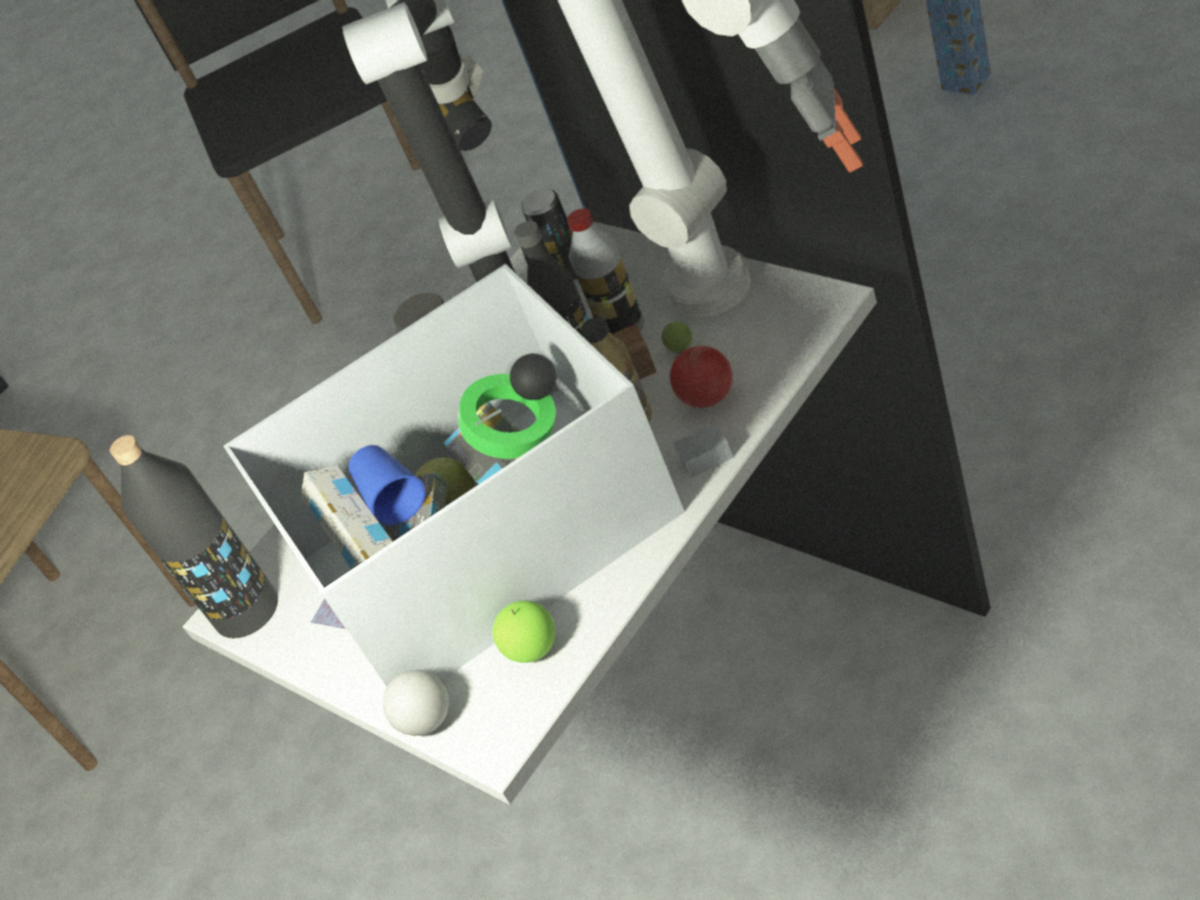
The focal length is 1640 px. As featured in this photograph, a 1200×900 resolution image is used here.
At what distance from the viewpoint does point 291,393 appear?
3599mm

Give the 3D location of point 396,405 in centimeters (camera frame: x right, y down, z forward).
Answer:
(-25.0, -5.5, 200.7)

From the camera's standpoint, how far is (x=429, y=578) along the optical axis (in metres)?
1.772

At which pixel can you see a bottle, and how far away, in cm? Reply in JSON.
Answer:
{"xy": [602, 274], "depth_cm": 207.9}

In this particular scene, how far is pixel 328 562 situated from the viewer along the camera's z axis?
6.710 ft

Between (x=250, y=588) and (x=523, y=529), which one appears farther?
(x=250, y=588)

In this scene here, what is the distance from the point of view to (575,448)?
1.782 m

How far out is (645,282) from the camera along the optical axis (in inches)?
87.76

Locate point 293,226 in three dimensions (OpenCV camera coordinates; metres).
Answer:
(-0.756, -0.551, 4.033)

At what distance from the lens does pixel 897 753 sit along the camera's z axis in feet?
8.392

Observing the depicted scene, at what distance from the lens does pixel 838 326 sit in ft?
6.762

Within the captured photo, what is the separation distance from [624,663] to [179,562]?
3.608ft

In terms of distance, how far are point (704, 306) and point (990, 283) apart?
4.072 ft

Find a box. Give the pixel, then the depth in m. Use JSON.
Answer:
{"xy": [343, 515], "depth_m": 1.860}

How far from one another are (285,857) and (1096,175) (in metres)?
2.047

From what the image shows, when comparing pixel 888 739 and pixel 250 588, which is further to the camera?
pixel 888 739

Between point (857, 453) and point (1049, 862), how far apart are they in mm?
665

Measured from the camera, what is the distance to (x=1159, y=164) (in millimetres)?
3269

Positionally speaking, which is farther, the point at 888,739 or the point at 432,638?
the point at 888,739
